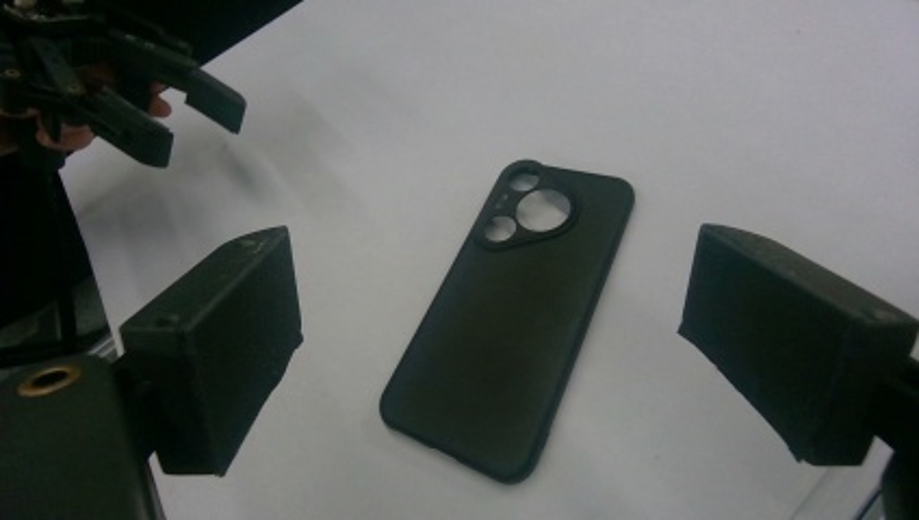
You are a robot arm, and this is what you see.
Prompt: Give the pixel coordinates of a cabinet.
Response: I don't see the cabinet anywhere in the frame.

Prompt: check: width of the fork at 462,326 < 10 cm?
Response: No fork in view, so I can't say.

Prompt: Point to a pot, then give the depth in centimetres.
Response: I can't tell, because I don't see any pot.

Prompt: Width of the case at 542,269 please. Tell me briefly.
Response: From the image, the width of the case at 542,269 is estimated at 7.7 cm.

